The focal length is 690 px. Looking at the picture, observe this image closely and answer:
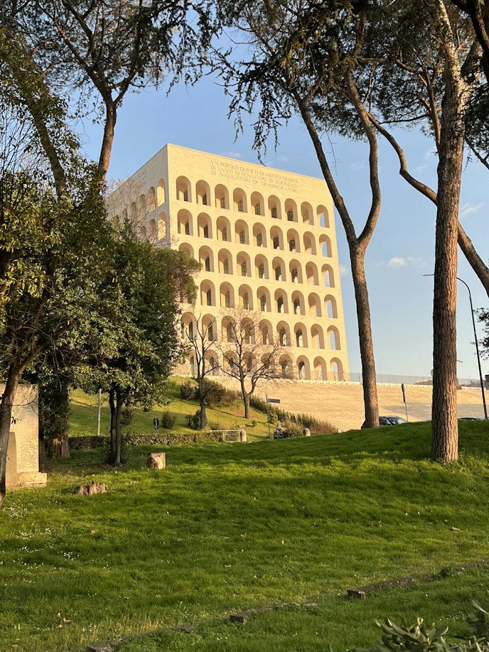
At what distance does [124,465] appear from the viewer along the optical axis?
20389 millimetres

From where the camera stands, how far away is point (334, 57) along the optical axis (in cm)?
702

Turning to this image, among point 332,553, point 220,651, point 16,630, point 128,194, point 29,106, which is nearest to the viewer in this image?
point 220,651

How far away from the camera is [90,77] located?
52.2ft

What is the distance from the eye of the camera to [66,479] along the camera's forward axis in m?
18.4

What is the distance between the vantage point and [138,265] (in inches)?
859

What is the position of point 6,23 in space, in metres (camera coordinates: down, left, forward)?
(-4.66, 3.67, 10.38)

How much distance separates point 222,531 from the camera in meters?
13.1

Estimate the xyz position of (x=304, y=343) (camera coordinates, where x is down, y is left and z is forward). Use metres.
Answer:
(1.67, -5.84, 67.41)

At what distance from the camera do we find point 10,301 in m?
9.54

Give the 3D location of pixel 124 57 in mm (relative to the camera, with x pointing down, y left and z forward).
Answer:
(-6236, 2785, 15719)

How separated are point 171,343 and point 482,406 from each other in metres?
37.7

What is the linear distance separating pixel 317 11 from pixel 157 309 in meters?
16.5

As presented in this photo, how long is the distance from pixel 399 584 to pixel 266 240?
5991 centimetres

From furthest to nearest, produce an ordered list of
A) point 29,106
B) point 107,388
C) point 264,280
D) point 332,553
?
point 264,280 > point 107,388 > point 332,553 > point 29,106

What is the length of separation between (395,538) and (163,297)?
41.8 ft

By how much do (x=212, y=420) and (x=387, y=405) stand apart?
1866 cm

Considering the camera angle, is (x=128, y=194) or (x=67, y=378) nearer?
(x=67, y=378)

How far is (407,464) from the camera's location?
17.0m

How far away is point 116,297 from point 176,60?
11601 mm

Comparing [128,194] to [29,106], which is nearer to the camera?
[29,106]

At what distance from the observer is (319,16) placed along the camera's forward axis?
6752 millimetres

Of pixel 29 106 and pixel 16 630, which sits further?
pixel 29 106
